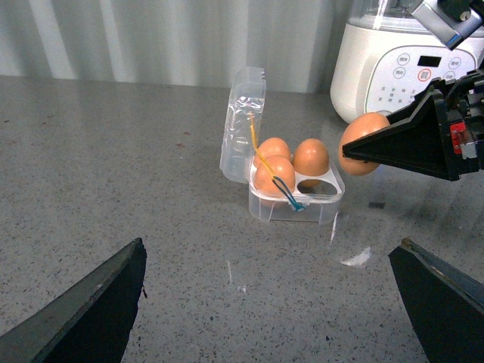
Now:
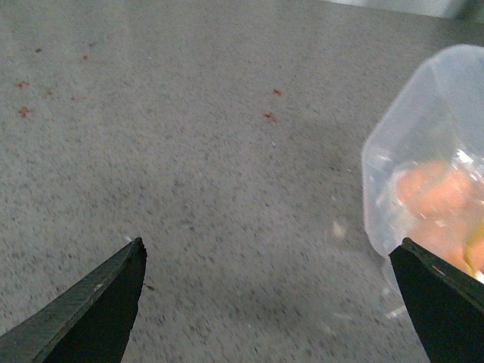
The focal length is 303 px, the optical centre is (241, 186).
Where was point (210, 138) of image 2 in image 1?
[136, 157]
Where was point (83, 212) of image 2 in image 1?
[38, 199]
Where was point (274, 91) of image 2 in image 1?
[184, 132]
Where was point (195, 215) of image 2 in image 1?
[121, 194]
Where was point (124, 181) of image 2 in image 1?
[70, 182]
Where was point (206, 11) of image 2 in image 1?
[140, 96]
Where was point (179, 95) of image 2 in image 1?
[115, 138]
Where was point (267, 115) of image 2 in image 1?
[178, 144]
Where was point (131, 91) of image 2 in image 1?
[79, 138]
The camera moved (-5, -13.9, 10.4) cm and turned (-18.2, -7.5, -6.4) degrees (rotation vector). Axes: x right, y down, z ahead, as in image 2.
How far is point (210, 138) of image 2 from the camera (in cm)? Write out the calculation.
In image 1: (136, 157)
Lens distortion: small
Corrected for the turn = (136, 157) rotated by (18.2, 7.5, 6.4) degrees = (181, 46)
Parallax in y = 46 - 138 = -92 px
Pixels from centre = 46 - 186 = -140 px
Depth = (focal length * move down - pixels from centre * move ahead) / parallax = (303 * (-13.9) - (-140) * 10.4) / (-92) = (-4211.7 - (-1456)) / (-92) = -2755.7 / (-92) = 30.0 cm
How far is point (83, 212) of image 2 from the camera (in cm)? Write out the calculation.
In image 1: (38, 199)
Lens distortion: small
Corrected for the turn = (38, 199) rotated by (18.2, 7.5, 6.4) degrees = (88, 83)
Parallax in y = 83 - 212 = -129 px
Pixels from centre = 83 - 186 = -103 px
Depth = (focal length * move down - pixels from centre * move ahead) / parallax = (303 * (-13.9) - (-103) * 10.4) / (-129) = (-4211.7 - (-1071.2)) / (-129) = -3140.5 / (-129) = 24.3 cm
